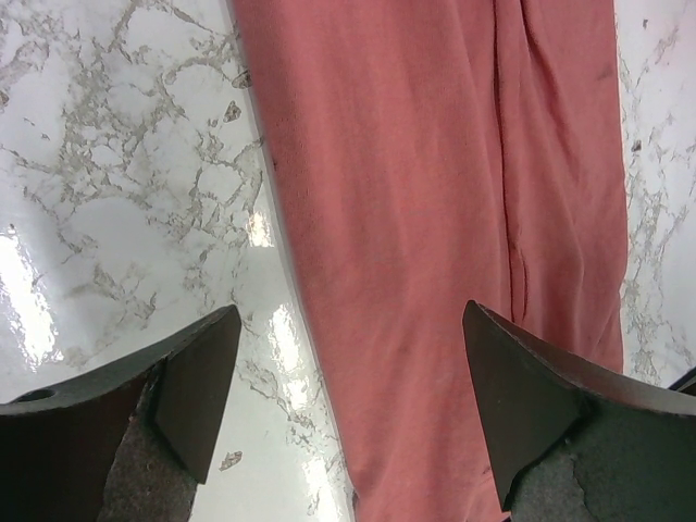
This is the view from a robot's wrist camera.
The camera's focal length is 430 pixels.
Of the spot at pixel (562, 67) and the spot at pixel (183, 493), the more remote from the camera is the spot at pixel (562, 67).
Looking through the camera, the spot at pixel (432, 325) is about 23 centimetres away.
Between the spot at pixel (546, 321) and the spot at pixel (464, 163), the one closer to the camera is the spot at pixel (464, 163).
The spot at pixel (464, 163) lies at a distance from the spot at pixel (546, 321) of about 13 centimetres.
